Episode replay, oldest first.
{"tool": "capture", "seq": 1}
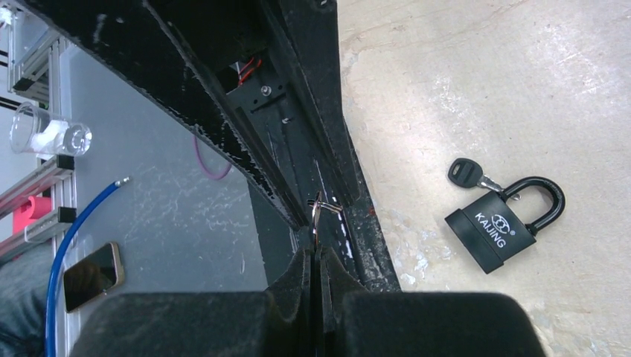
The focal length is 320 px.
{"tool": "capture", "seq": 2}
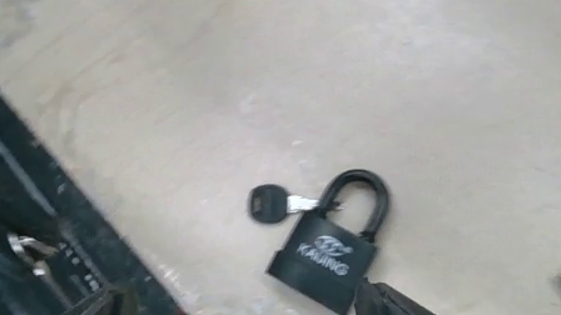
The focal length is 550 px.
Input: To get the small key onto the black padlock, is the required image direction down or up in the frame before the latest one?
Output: Down.
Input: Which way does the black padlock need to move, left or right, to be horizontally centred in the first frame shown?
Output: Left.
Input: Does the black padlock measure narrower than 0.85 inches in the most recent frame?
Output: No.
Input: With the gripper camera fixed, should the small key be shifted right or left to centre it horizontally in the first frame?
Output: Left.
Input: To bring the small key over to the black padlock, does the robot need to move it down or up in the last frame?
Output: Down.
